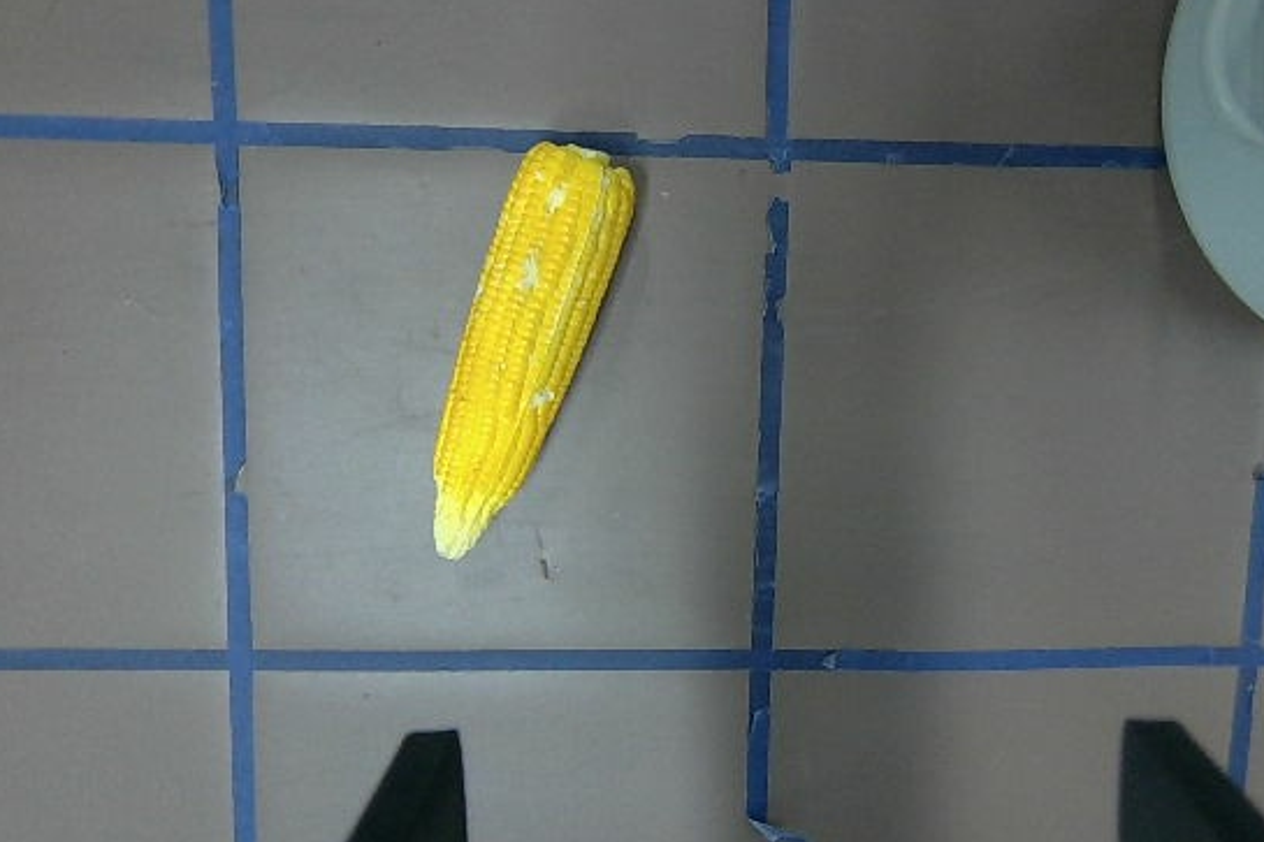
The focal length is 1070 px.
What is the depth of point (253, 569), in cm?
49.0
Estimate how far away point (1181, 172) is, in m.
0.461
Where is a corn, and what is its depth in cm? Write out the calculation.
Position in the image: (567, 212)
Endpoints: (446, 554), (589, 152)
Apparent span = sqrt((589 - 446)^2 + (554 - 152)^2) = 427 px
Actual span ≈ 18.4 cm
Distance = focal length * actual span / apparent span = 1070 * 18.4 / 427 = 46.1 cm
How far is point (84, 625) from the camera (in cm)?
48.8
